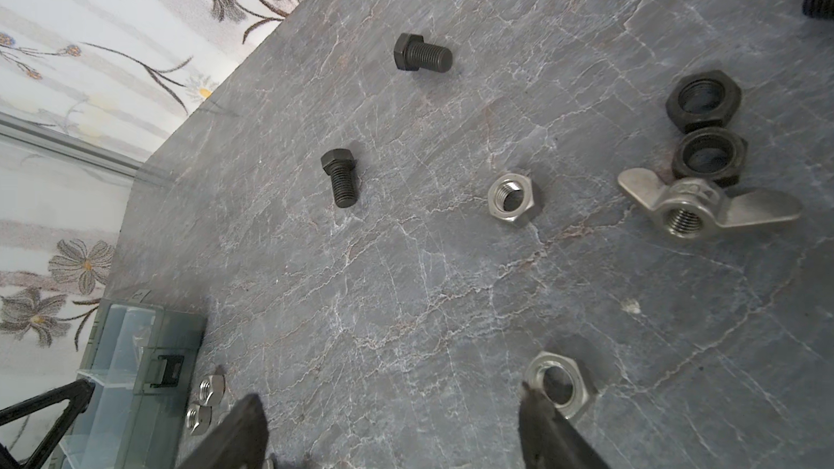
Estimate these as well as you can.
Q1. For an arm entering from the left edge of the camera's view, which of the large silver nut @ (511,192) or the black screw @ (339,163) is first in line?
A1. the black screw

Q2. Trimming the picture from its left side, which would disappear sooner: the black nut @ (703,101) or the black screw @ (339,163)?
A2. the black screw

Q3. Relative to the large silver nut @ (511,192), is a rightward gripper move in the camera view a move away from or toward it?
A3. toward

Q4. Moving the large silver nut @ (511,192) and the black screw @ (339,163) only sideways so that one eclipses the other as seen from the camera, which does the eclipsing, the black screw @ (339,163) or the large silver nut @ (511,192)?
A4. the large silver nut

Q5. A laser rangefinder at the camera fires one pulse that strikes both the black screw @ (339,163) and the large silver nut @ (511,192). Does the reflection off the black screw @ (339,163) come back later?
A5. yes

